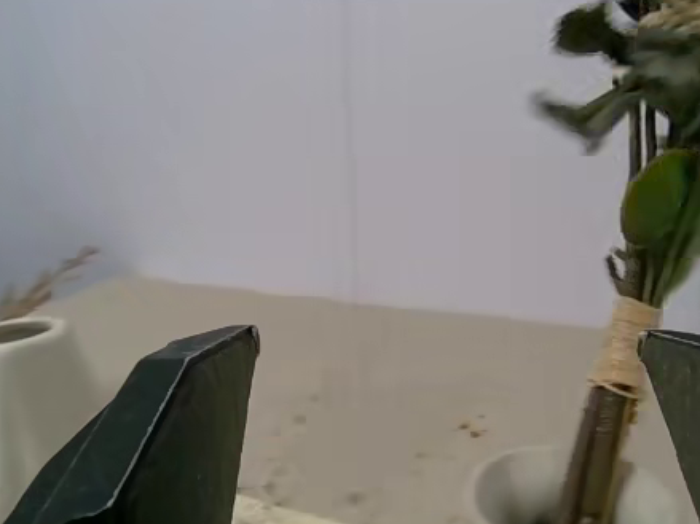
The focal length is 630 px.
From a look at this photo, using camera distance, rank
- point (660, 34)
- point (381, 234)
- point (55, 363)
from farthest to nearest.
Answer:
point (381, 234) → point (55, 363) → point (660, 34)

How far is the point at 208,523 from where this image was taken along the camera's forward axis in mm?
78

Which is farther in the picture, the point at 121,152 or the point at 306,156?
the point at 121,152

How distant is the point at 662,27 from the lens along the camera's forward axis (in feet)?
0.45

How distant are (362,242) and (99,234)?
43.8 cm

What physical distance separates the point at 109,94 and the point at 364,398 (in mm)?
612

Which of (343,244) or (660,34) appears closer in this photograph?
(660,34)

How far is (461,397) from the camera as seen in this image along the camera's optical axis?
48.8 centimetres

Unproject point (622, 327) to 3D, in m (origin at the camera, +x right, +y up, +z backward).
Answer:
(0.068, -0.016, -0.151)

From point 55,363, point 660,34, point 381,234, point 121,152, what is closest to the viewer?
point 660,34

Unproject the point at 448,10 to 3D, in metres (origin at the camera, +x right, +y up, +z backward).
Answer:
(0.099, 0.251, -0.627)

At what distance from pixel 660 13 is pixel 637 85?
1.6cm

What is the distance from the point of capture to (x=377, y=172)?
71.3 centimetres

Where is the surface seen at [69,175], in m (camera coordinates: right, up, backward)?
(-0.408, 0.126, -0.958)

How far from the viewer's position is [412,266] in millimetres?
714

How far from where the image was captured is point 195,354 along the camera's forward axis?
8.0cm

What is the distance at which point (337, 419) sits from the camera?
0.47 m

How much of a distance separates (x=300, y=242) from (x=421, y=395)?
1.104ft

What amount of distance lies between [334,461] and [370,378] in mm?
136

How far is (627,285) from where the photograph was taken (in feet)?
0.53

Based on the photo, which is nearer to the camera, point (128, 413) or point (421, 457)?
point (128, 413)

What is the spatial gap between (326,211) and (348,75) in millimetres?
157

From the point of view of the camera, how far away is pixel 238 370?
0.312 feet
